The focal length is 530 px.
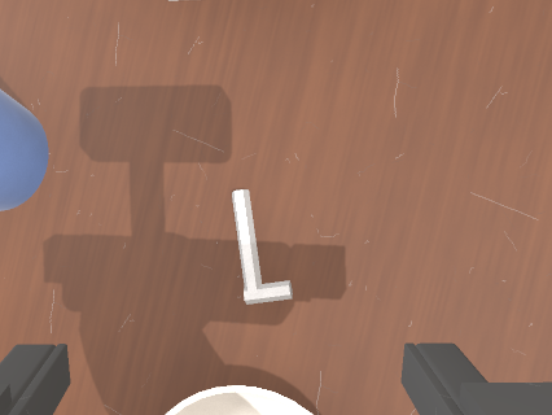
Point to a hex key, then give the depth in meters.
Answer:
(252, 258), 0.261 meters

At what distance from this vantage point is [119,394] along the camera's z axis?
27.3 centimetres

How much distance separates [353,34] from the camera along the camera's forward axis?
0.894 feet

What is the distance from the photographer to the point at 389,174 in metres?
0.26

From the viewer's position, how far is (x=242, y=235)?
26.3 cm

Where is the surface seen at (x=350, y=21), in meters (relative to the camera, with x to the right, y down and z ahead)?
(0.036, -0.091, 0.273)

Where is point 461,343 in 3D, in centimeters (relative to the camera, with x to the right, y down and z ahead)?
(8.5, 6.3, 24.9)

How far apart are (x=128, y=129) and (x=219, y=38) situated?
68 millimetres

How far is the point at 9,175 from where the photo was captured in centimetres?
26.0

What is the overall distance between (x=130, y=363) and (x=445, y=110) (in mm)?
202

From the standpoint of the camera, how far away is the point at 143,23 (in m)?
0.29

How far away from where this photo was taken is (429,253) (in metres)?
0.26

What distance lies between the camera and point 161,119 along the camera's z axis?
11.23 inches
